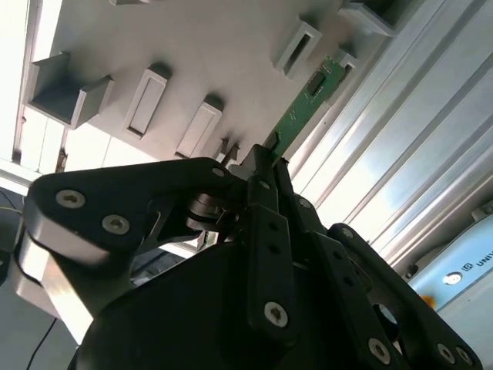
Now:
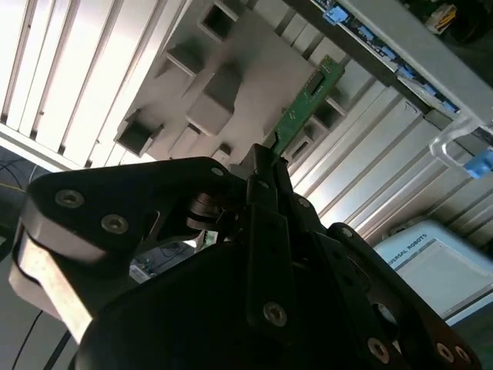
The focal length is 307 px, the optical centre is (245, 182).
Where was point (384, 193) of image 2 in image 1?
[473, 147]
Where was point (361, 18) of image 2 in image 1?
out of view
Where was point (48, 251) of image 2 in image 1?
on the gripper
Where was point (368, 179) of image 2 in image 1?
[447, 126]
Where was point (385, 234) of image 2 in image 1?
[478, 212]
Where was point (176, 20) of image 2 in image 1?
out of view
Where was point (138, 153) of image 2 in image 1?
[69, 121]
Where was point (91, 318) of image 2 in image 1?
on the gripper
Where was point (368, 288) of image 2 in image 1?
on the gripper
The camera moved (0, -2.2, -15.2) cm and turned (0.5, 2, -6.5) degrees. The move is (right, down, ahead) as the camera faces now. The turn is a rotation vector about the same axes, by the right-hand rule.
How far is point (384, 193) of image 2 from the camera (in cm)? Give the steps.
Match in image 1: (473, 147)
Lens distortion: small
With the camera's turn undone = (473, 147) rotated by (-0.5, -2, 6.5) degrees = (459, 175)
Disparity in x = 459 - 384 = 75 px
Pixels from centre = 459 - 245 = 214 px
Depth = (focal length × move right - pixels from centre × move ahead) / disparity = (307 × 0 - 214 × (-15.2)) / 75 = (0 - (-3252.8)) / 75 = 3252.8 / 75 = 43.4 cm
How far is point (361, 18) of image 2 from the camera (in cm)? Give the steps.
Match in image 1: out of view, so can't triangulate
Depth by eye ≈ 17.6 cm
